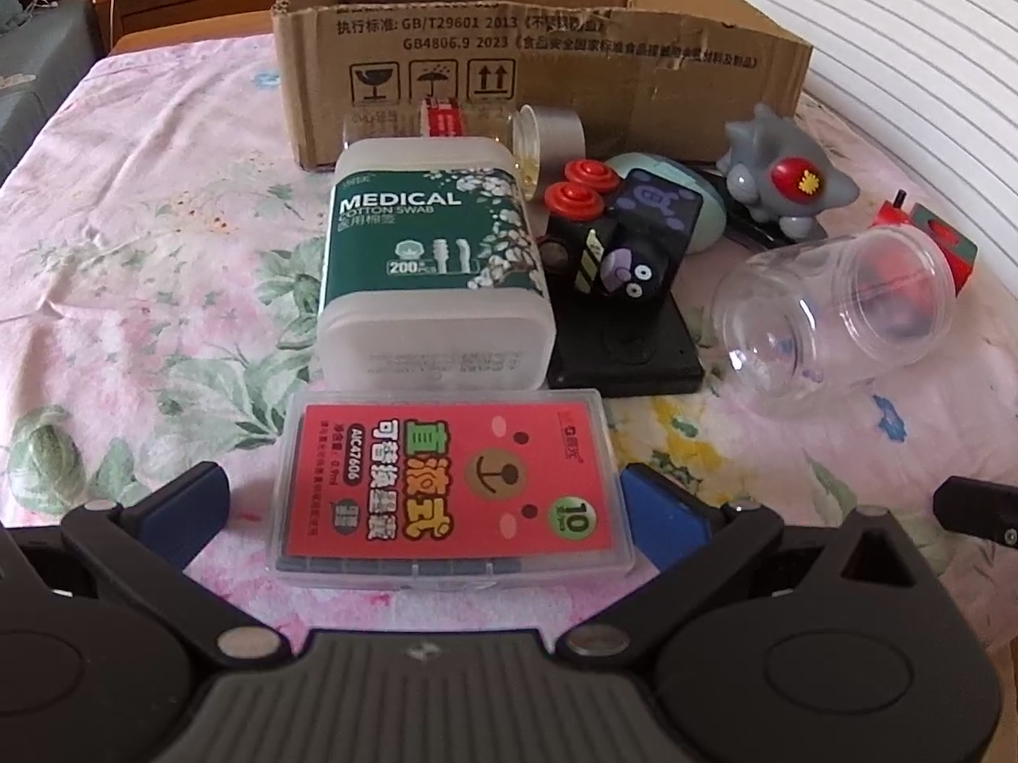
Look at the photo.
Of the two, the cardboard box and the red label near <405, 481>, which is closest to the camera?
red label

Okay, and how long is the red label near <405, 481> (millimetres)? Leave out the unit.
79

